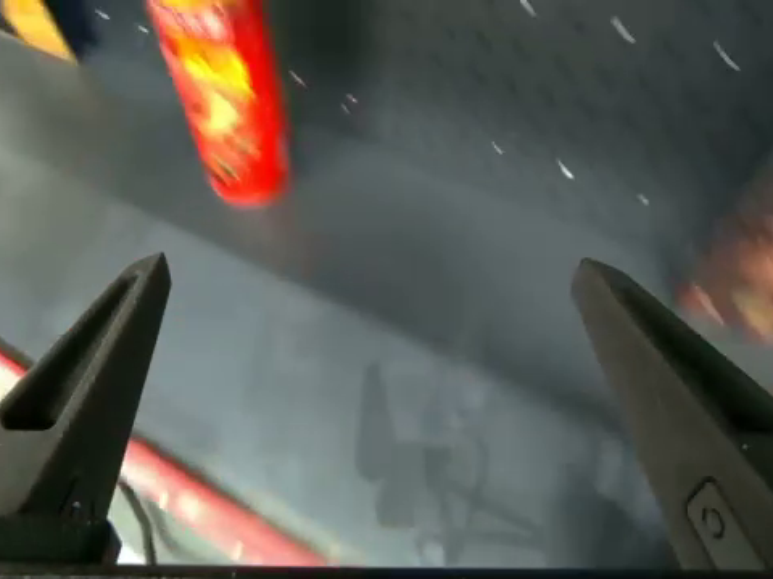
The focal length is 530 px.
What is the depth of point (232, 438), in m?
0.349
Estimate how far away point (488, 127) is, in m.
0.403
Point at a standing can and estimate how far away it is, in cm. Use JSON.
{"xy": [218, 97], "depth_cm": 34.7}
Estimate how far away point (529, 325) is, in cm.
38.3
